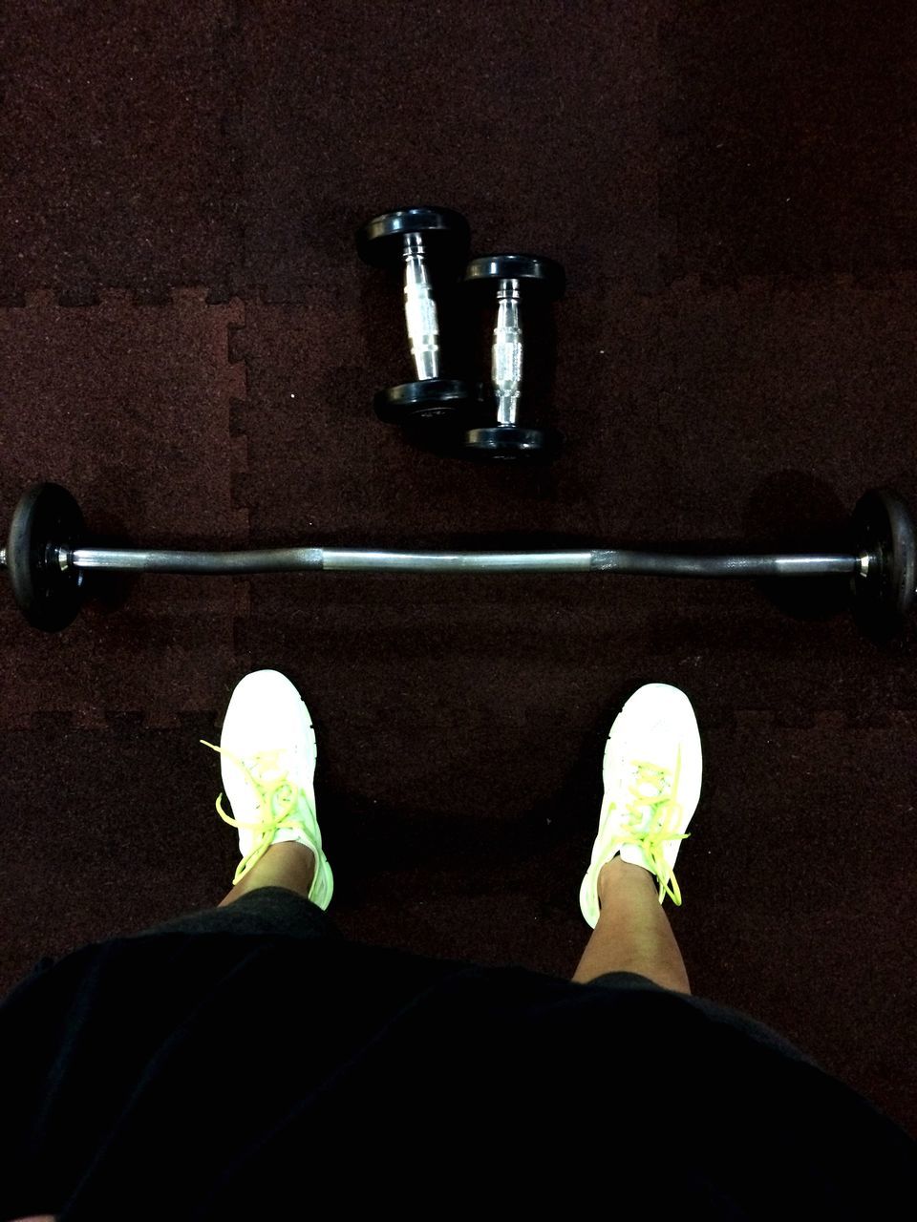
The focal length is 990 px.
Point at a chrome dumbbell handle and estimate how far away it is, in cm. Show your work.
Location: (420, 309)
Edges: (413, 234), (427, 379)
Apparent span = sqrt((427 - 413)^2 + (379 - 234)^2) = 146 px
Actual span ≈ 15.0 cm
Distance = focal length * actual span / apparent span = 990 * 15.0 / 146 = 101.7 cm
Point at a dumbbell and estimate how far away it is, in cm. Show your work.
Location: (420, 312)
Edges: (414, 209), (431, 436)
Apparent span = sqrt((431 - 414)^2 + (436 - 209)^2) = 228 px
Actual span ≈ 23.3 cm
Distance = focal length * actual span / apparent span = 990 * 23.3 / 228 = 101.2 cm
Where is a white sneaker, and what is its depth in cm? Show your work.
Location: (646, 789)
Edges: (594, 925), (668, 685)
Apparent span = sqrt((668 - 594)^2 + (925 - 685)^2) = 251 px
Actual span ≈ 27.7 cm
Distance = focal length * actual span / apparent span = 990 * 27.7 / 251 = 109.3 cm
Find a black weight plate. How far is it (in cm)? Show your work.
Location: (40, 557)
Edges: (43, 484), (47, 631)
Apparent span = sqrt((47 - 43)^2 + (631 - 484)^2) = 147 px
Actual span ≈ 15.5 cm
Distance = focal length * actual span / apparent span = 990 * 15.5 / 147 = 104.4 cm
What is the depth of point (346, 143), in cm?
110.8
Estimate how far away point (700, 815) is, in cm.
114.2
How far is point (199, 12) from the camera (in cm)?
110.8
